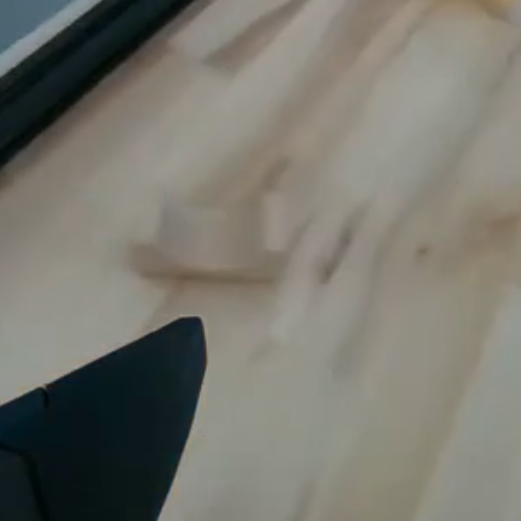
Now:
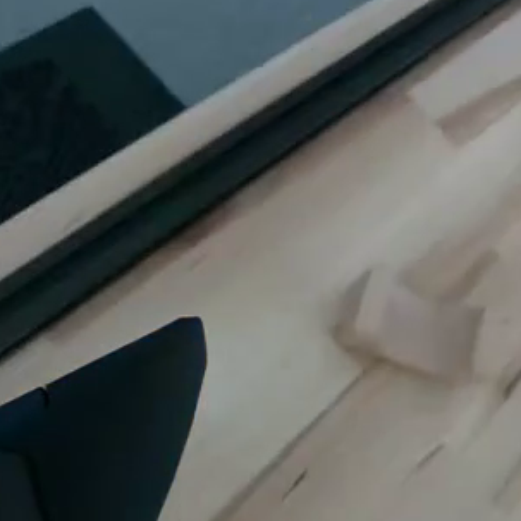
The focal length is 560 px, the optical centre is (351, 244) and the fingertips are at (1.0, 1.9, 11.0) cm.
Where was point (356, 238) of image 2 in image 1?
[141, 176]
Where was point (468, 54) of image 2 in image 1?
out of view
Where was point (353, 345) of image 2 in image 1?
[157, 271]
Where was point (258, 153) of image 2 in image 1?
[2, 129]
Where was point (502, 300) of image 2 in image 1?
[304, 196]
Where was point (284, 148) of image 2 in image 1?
[36, 118]
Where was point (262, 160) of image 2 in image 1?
[10, 133]
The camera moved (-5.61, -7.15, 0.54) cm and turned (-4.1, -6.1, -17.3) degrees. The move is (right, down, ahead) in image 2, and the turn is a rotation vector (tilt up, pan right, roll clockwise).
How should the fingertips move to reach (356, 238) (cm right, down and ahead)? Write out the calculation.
In image 1: (141, 176)
Lens distortion: small
Corrected for the turn = (141, 176) rotated by (4.1, 6.1, 17.3) degrees = (238, 88)
Disparity in y = 88 - 238 = -150 px
Pixels from centre = 88 - 244 = -156 px
Depth = (focal length * move down - pixels from centre * move ahead) / disparity = (560 * (-7.15) - (-156) * 0.54) / (-150) = (-4004 - (-84.24)) / (-150) = -3919.76 / (-150) = 26.1 cm
Right of the camera = (x - centre x) * depth / focal length = (356 - 351) * 26.1 / 560 = 0.2 cm
Down from the camera = (y - centre y) * depth / focal length = (238 - 244) * 26.1 / 560 = -0.3 cm
From the fingertips = (right, down, depth) - fingertips = (0.2, -0.3, 26.1) - (1.0, 1.9, 11.0) = (-0.8, -2.2, 15.1) cm
Is that point where the fingertips would close? no
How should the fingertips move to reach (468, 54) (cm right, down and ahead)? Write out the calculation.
In image 1: out of view, so can't triangulate
Estimated depth ~ 31.1 cm
Right of the camera = (x - centre x) * depth / focal length = (468 - 351) * 31.1 / 560 = 6.5 cm
Down from the camera = (y - centre y) * depth / focal length = (54 - 244) * 31.1 / 560 = -10.6 cm
From the fingertips = (right, down, depth) - fingertips = (6.5, -10.6, 31.1) - (1.0, 1.9, 11.0) = (5.5, -12.5, 20.1) cm
Is that point where the fingertips would close? no
